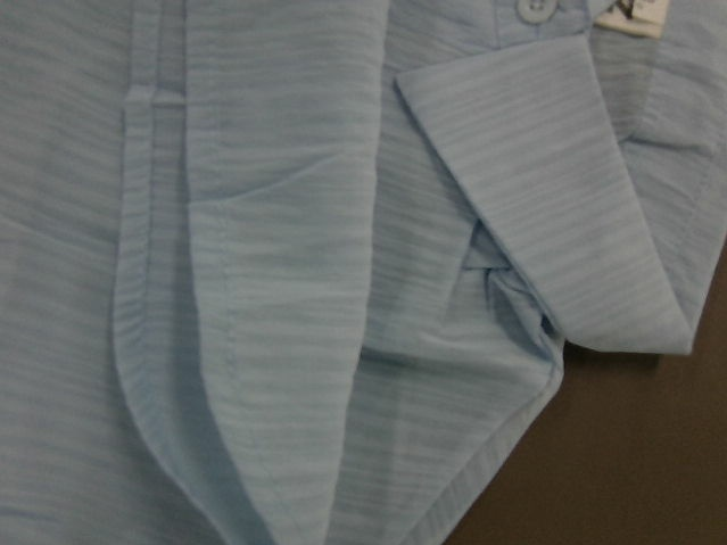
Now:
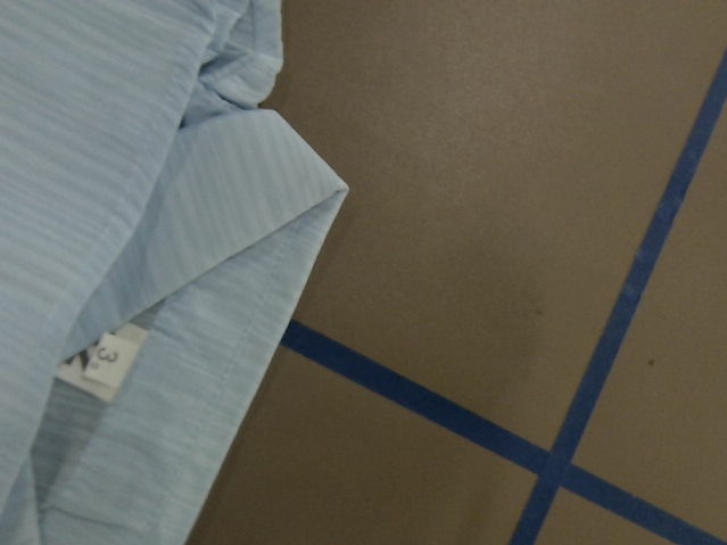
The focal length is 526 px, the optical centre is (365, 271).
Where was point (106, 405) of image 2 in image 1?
[656, 40]
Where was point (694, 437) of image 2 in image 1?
out of view
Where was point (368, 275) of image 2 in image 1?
out of view
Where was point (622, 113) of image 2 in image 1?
out of view
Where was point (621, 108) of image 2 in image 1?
out of view
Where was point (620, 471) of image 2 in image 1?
out of view
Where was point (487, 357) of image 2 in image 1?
out of view
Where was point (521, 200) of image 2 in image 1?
out of view
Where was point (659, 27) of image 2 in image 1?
out of view
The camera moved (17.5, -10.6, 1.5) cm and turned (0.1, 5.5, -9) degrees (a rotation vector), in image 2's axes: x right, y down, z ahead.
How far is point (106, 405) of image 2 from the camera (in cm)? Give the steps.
Same point in image 1: (656, 40)
Lens distortion: small
With the camera's turn undone = (656, 40) rotated by (-0.1, -5.5, 9) degrees = (623, 94)
Disparity in x = 623 - 106 = 517 px
Pixels from centre = 623 - 365 = 258 px
Depth = (focal length * move right - pixels from centre * move ahead) / disparity = (526 * 17.5 - 258 * 1.5) / 517 = (9205 - 387) / 517 = 8818 / 517 = 17.1 cm
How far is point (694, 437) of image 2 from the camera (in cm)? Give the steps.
Same point in image 1: out of view, so can't triangulate
Estimated depth ~ 22.1 cm
